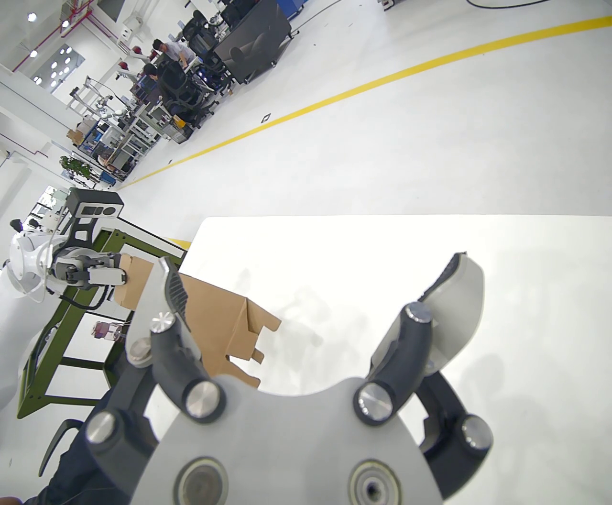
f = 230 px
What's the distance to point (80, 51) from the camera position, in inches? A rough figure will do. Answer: approximately 199 in
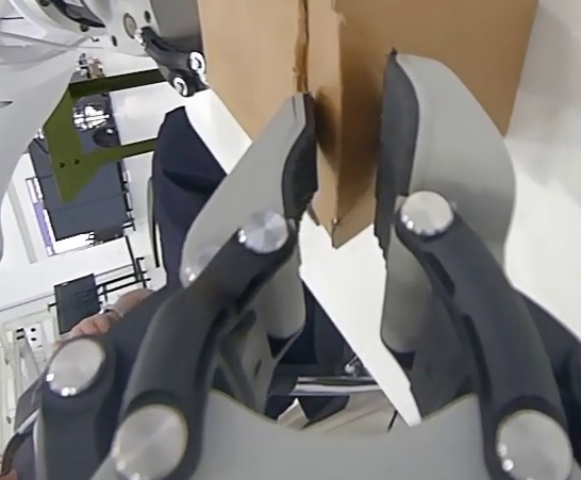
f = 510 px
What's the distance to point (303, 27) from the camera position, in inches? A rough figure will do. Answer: approximately 5 in
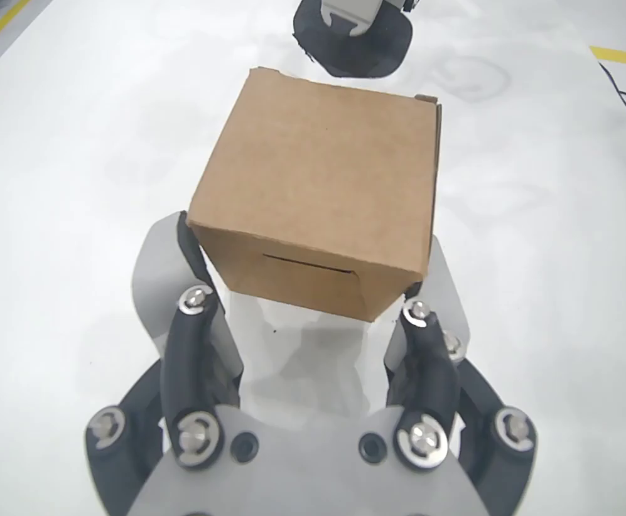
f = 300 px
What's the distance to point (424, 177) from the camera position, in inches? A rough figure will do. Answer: approximately 4 in
